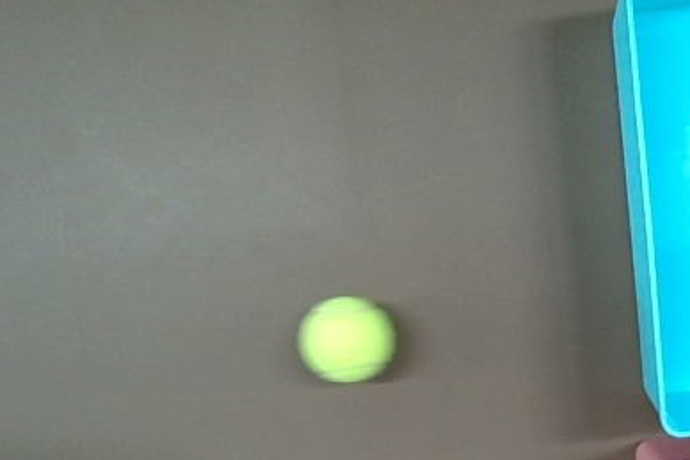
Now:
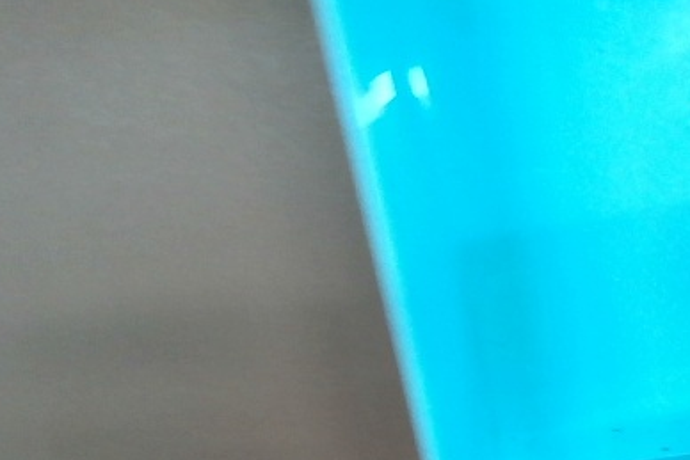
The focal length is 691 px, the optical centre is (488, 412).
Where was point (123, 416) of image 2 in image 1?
[420, 355]
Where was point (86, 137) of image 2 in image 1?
[432, 190]
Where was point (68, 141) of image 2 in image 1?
[421, 192]
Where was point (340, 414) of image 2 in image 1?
[555, 356]
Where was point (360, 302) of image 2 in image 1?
[575, 288]
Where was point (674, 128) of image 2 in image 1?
out of view
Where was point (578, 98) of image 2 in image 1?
out of view
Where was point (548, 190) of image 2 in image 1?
[686, 230]
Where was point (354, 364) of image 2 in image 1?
[567, 325]
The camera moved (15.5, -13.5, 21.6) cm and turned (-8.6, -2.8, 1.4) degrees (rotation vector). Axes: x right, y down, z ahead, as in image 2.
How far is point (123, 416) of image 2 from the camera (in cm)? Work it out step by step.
Match in image 1: (420, 355)
Lens distortion: small
Corrected for the turn = (420, 355) rotated by (8.6, 2.8, -1.4) degrees = (450, 250)
Parallax in x = 450 - 123 = 327 px
Pixels from centre = 450 - 488 = -38 px
Depth = (focal length · move right - pixels from centre · move ahead) / parallax = (691 · 15.5 - (-38) · 21.6) / 327 = (10710.5 - (-820.8)) / 327 = 11531.3 / 327 = 35.3 cm
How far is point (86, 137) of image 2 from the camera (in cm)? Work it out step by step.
Match in image 1: (432, 190)
Lens distortion: small
Corrected for the turn = (432, 190) rotated by (8.6, 2.8, -1.4) degrees = (456, 71)
Parallax in x = 456 - 86 = 370 px
Pixels from centre = 456 - 488 = -32 px
Depth = (focal length · move right - pixels from centre · move ahead) / parallax = (691 · 15.5 - (-32) · 21.6) / 370 = (10710.5 - (-691.2)) / 370 = 11401.7 / 370 = 30.8 cm
